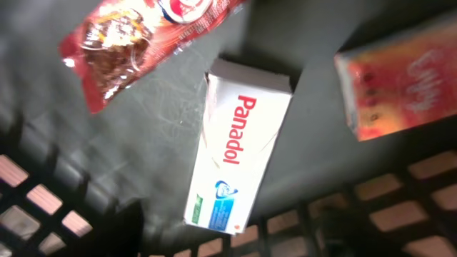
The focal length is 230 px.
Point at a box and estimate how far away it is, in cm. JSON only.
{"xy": [250, 93], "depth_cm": 13.4}
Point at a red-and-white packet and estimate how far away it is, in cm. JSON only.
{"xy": [132, 32], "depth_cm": 12.8}
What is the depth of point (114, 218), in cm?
7.4
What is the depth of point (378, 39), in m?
0.14
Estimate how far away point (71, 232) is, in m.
0.20
